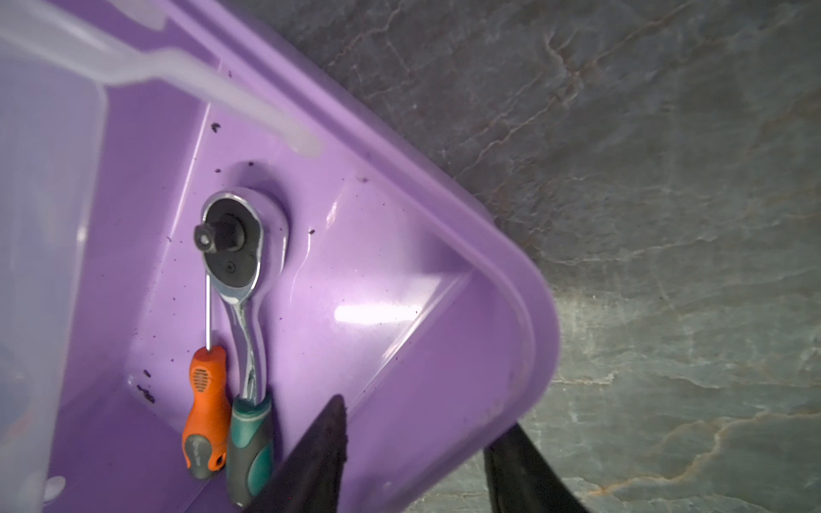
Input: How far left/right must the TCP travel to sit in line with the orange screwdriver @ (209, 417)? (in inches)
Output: Left: 4.5 in
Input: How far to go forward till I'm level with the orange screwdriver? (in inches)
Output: About 1.7 in
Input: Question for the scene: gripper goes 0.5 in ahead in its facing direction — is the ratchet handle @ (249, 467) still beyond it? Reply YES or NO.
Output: YES
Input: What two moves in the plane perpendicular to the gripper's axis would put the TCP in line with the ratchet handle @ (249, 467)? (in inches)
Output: Left: 3.7 in, down: 3.5 in
